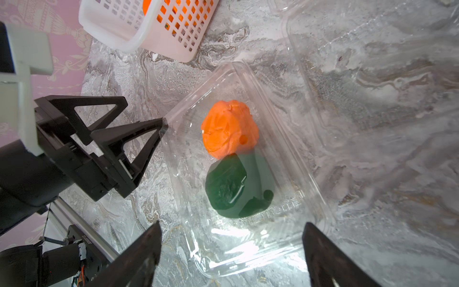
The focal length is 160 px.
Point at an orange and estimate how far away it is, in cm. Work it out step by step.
Pixel: (228, 127)
Edge pixels: (220, 101), (235, 152)
Apparent span = √((235 − 220)² + (152 − 101)²) = 53 px
True span ≈ 5.6 cm
Depth = focal length × true span / apparent span = 160 × 5.6 / 53 = 16.9 cm
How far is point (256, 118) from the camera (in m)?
0.214
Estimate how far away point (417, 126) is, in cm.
13.9
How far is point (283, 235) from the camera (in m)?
0.180
